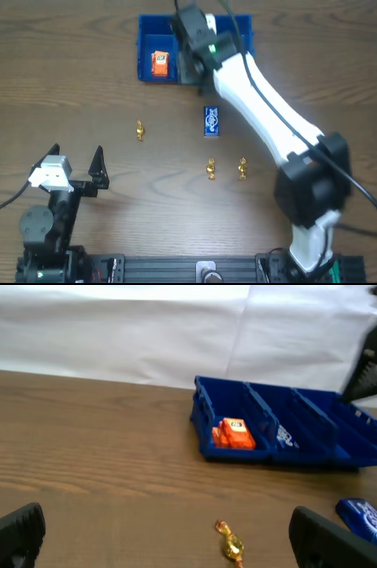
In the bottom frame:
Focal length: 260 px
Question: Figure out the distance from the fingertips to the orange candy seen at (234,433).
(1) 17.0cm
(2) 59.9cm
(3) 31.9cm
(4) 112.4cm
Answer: (3) 31.9cm

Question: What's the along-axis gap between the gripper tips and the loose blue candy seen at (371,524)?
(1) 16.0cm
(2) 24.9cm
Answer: (1) 16.0cm

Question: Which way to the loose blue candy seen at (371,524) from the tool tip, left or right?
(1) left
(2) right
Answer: (2) right

